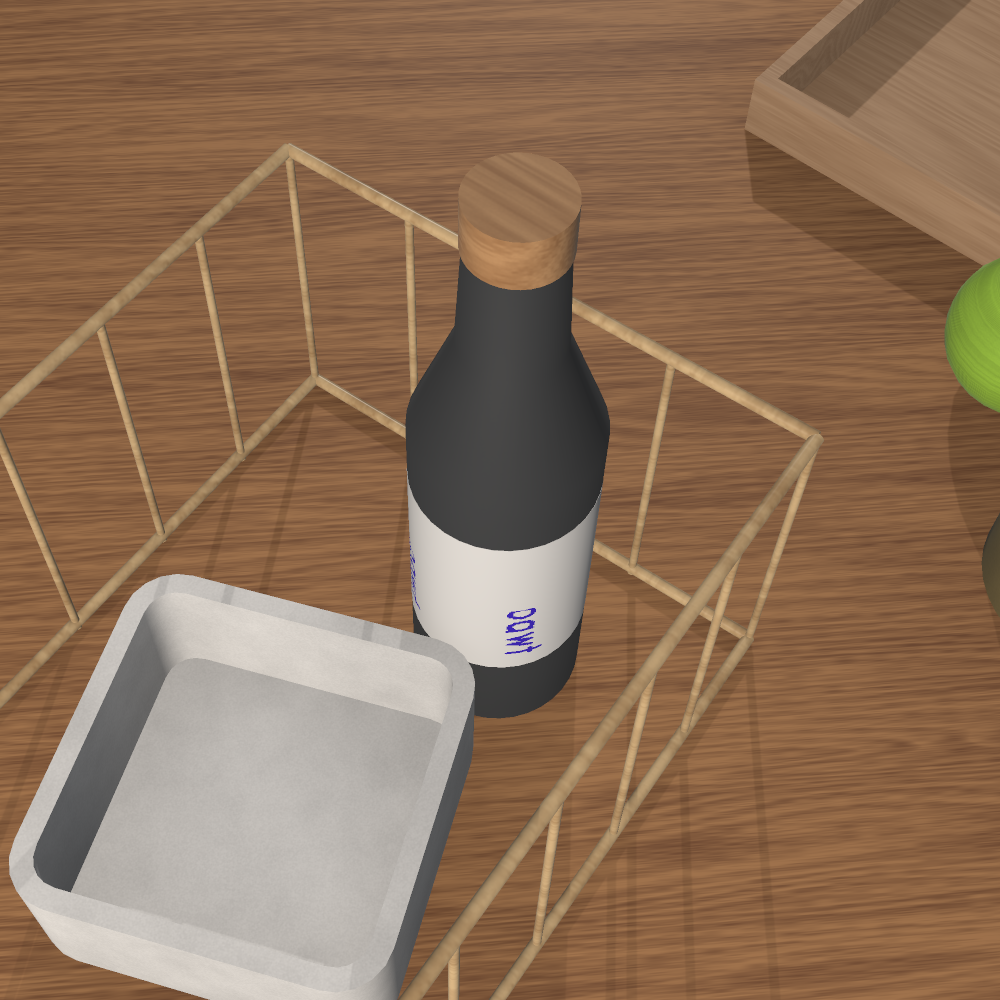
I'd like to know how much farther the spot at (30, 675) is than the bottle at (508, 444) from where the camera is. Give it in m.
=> 0.129 meters
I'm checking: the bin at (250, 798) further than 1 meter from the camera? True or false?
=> false
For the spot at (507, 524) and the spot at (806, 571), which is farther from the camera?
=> the spot at (806, 571)
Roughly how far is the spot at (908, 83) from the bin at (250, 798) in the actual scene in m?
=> 0.459 meters
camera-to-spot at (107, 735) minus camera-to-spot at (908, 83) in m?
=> -0.227 meters
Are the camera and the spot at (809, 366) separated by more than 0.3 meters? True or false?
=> true
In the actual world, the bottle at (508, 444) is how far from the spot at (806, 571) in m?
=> 0.206 meters
